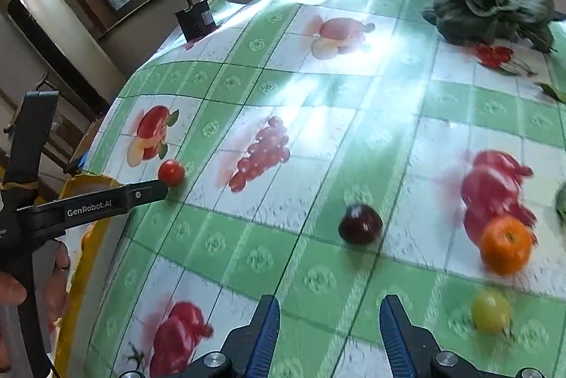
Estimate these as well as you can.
If this photo were flipped upside down, would the small green fruit near column 490, row 310 appear above the dark plum?
A. yes
B. no
=> A.
If columns are counted from the image's left edge, is the small green fruit near column 490, row 310's column number minus the dark plum's negative or positive?
A. negative
B. positive
=> B.
If the small green fruit near column 490, row 310 slid into the dark plum, which way would the dark plum get knocked from the camera's view, left or right?
A. left
B. right
=> A.
